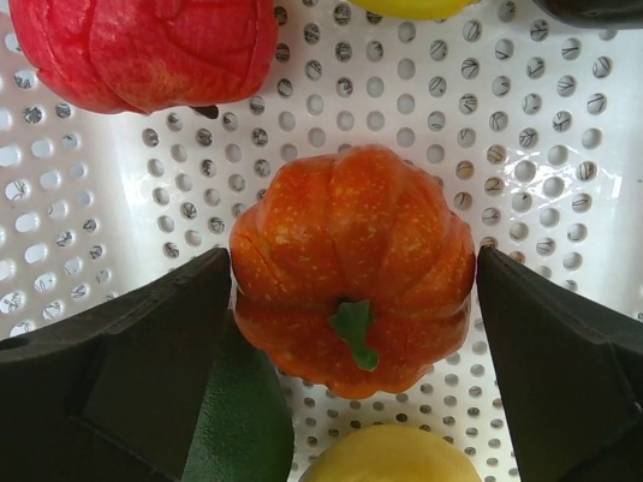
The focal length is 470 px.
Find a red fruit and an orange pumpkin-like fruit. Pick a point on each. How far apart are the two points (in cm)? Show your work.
Red fruit: pixel (142, 7), depth ~ 10.1 cm
Orange pumpkin-like fruit: pixel (352, 256), depth ~ 12.0 cm
Difference across the image ~ 7.2 cm
Depth difference = 12.0 - 10.1 = 1.9 cm
Total distance = sqrt(difference across the image**2 + depth difference**2) = sqrt(7.2**2 + 1.9**2) = 7.4 cm
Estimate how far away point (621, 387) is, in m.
0.07
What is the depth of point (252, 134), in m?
0.17
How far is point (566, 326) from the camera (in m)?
0.09
